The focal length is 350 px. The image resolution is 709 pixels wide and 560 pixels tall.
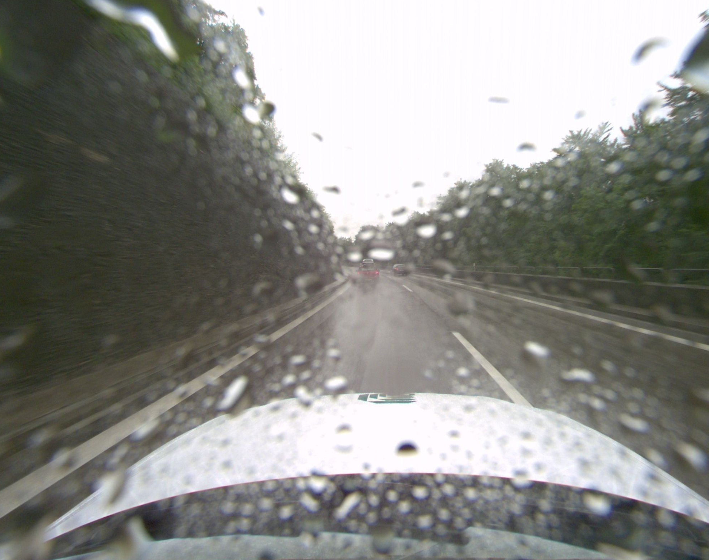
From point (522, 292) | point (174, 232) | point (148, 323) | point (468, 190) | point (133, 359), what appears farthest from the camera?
point (468, 190)

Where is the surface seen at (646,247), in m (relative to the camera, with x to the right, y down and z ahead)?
(18.36, -2.01, 20.29)

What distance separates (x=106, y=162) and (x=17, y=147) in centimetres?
155

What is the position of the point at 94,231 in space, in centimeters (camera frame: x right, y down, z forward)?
(-396, -76, 568)

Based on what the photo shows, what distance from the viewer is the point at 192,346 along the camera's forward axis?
6571 millimetres

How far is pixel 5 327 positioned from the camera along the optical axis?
4.19 meters

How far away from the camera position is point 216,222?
9740mm

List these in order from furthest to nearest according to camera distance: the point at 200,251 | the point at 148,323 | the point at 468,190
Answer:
the point at 468,190 > the point at 200,251 > the point at 148,323

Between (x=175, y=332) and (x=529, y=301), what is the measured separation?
11.8 metres

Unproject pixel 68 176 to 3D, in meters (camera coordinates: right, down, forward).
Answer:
(-4.25, -1.54, 5.50)

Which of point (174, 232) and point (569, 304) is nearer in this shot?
point (174, 232)

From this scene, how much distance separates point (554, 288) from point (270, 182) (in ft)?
45.0

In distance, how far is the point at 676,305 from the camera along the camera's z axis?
802 cm

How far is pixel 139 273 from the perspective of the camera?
6386mm

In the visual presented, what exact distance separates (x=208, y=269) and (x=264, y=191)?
717 centimetres

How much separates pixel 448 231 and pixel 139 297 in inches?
2508

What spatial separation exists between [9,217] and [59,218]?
64 cm

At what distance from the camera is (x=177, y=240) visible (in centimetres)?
779

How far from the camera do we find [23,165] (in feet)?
15.7

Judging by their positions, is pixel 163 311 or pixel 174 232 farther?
pixel 174 232

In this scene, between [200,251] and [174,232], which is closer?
[174,232]

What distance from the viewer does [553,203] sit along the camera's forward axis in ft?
104

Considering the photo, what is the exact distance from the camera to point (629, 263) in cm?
2108
